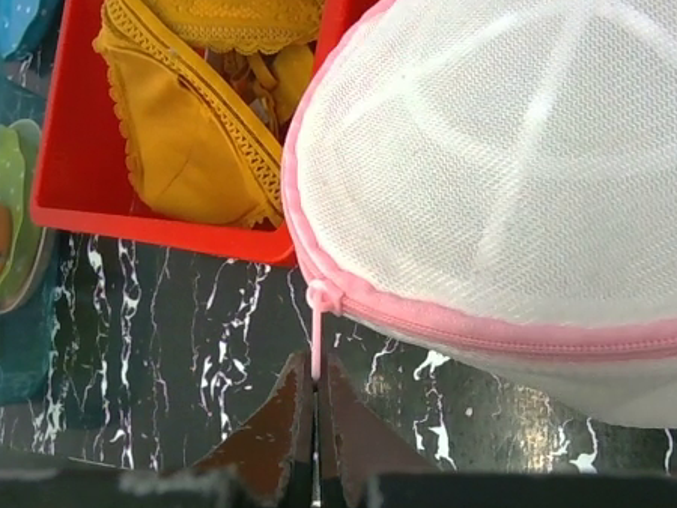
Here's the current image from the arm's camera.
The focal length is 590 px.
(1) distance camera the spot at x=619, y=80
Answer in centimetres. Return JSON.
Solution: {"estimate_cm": 12.2}
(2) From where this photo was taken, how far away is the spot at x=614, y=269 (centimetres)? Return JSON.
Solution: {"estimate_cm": 11.7}
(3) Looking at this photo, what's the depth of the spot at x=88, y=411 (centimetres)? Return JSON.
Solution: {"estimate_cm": 49.1}
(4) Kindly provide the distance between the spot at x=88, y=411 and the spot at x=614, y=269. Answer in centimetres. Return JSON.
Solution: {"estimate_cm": 48.0}
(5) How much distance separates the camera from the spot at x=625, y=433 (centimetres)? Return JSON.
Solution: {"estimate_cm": 22.4}
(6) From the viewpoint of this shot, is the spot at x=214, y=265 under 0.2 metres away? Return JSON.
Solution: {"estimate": false}
